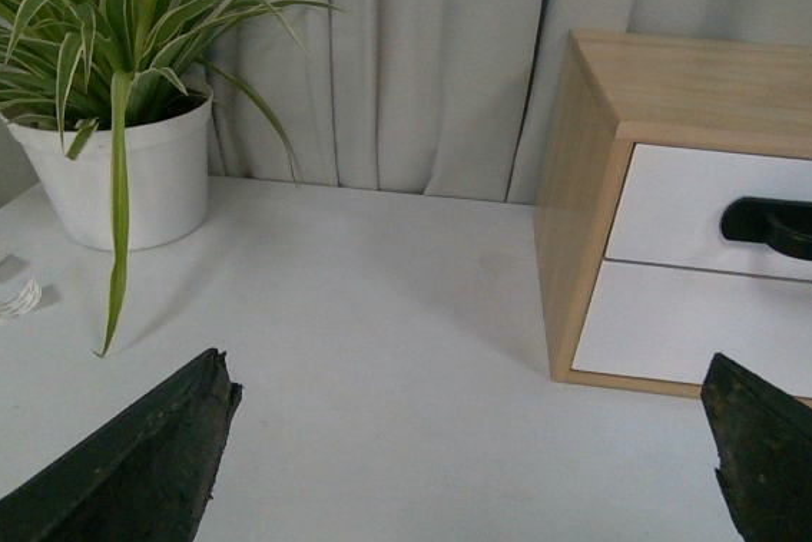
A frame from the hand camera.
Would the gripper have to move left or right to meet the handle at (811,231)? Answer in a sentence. In the photo, the handle at (811,231) is found to the right of the gripper.
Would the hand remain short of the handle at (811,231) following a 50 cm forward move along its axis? no
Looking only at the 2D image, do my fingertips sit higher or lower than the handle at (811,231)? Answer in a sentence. In the 2D image, the fingertips appear lower than the handle at (811,231).
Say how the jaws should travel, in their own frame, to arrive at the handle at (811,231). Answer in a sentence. The fingertips will meet the handle at (811,231) after a gripper-frame move of 21.8 cm to the right, 7.7 cm down and 20.7 cm forward.
